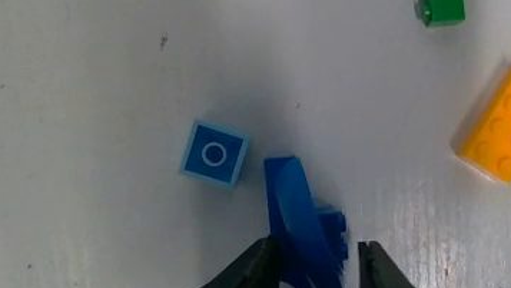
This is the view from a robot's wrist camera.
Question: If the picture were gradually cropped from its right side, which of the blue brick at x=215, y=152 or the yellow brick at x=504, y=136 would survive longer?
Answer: the blue brick

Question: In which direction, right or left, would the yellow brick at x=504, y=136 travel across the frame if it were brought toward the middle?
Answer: left

